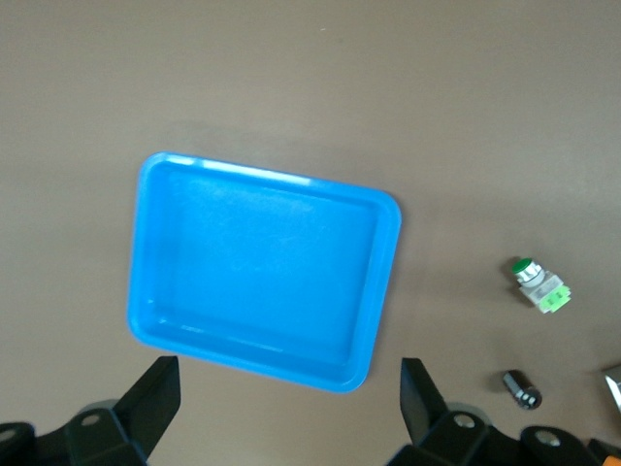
The blue tray located at [262, 266] measures 0.33 m across.
Straight-line distance, the capacitor located at [525, 392] to the blue tray located at [262, 266]: 0.35 m.
